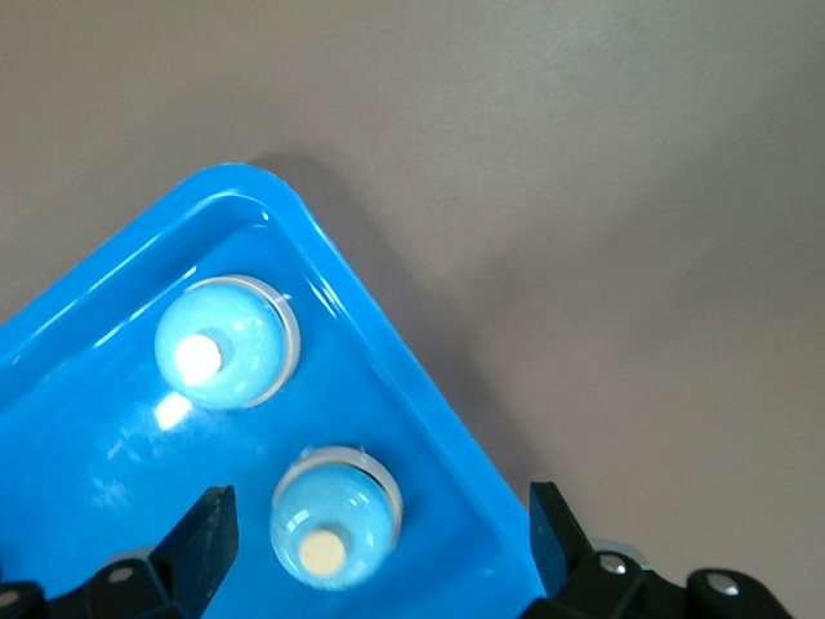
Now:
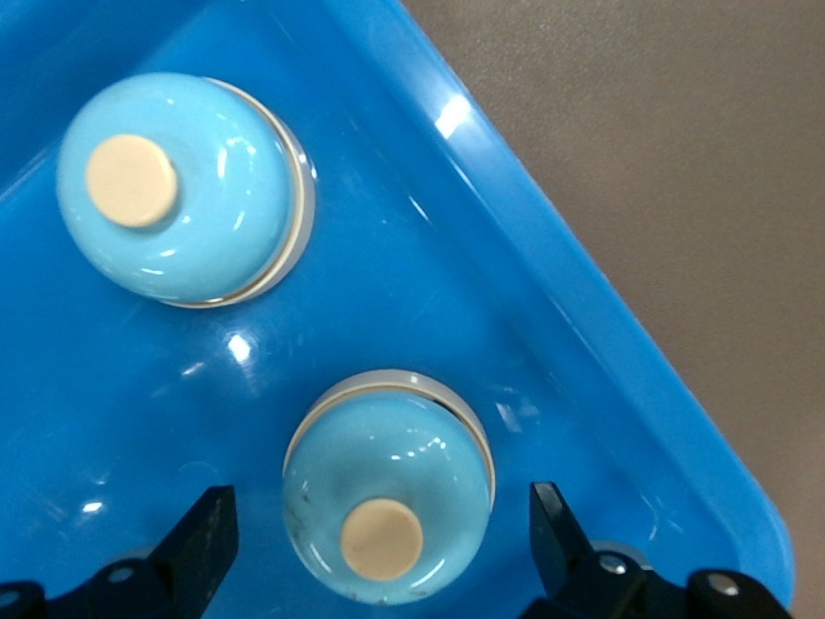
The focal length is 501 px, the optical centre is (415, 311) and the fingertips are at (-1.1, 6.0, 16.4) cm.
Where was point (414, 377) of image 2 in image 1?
[355, 453]
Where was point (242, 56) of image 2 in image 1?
[258, 254]
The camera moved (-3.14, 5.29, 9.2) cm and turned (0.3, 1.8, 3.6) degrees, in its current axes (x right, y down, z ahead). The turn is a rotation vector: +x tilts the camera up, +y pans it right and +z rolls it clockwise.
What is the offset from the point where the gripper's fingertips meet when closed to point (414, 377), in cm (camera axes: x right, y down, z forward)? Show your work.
In image 1: (355, 453)
Lens distortion: small
Without the rotation = (355, 453) rotated by (-0.3, -1.8, -3.6) degrees = (348, 460)
Disparity in y = 460 − 377 = 83 px
Pixels from centre = 460 − 311 = 149 px
Depth = (focal length × move down − pixels from centre × move ahead) ÷ disparity = (501 × 5.29 − 149 × 9.2) ÷ 83 = (2650.29 − 1370.8) ÷ 83 = 1279.49 ÷ 83 = 15.4 cm
Right of the camera = (x − centre x) × depth ÷ focal length = (414 − 415) × 15.4 ÷ 501 = 0.0 cm
Down from the camera = (y − centre y) × depth ÷ focal length = (377 − 311) × 15.4 ÷ 501 = 2.0 cm
From the fingertips = (right, down, depth) − fingertips = (0.0, 2.0, 15.4) − (-1.1, 6.0, 16.4) = (1.1, -4.0, -1.0) cm
Between the fingers? no
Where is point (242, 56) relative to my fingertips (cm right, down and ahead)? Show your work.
In image 1: (258, 254)
Lens distortion: small
Without the rotation = (258, 254) rotated by (-0.3, -1.8, -3.6) degrees = (237, 267)
Disparity in y = 267 − 56 = 211 px
Pixels from centre = 267 − 311 = -44 px
Depth = (focal length × move down − pixels from centre × move ahead) ÷ disparity = (501 × 5.29 − (-44) × 9.2) ÷ 211 = (2650.29 − (-404.8)) ÷ 211 = 3055.09 ÷ 211 = 14.5 cm
Right of the camera ≈ -5.1 cm
Down from the camera ≈ -7.5 cm
From the fingertips = (right, down, depth) − fingertips = (-5.1, -7.5, 14.5) − (-1.1, 6.0, 16.4) = (-4.0, -13.5, -1.9) cm
Between the fingers? no
